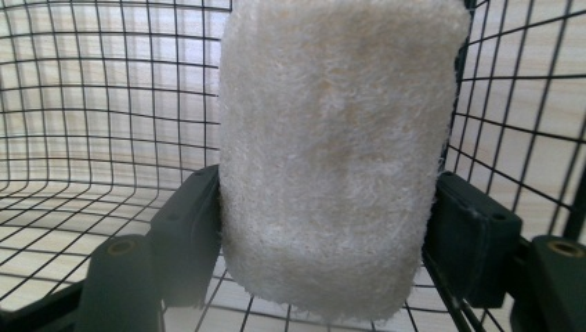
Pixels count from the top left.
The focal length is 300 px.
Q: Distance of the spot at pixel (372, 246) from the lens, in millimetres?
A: Maybe 71 millimetres.
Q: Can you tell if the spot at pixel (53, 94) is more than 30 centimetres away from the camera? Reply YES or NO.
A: NO
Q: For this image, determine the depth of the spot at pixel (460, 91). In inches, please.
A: 5.1 inches or so.
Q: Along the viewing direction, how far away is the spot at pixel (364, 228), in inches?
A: The depth is 2.7 inches.
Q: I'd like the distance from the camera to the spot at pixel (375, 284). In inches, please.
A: Somewhere near 2.9 inches.
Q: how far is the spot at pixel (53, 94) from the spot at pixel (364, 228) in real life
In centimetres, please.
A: Looks like 17.5 centimetres.
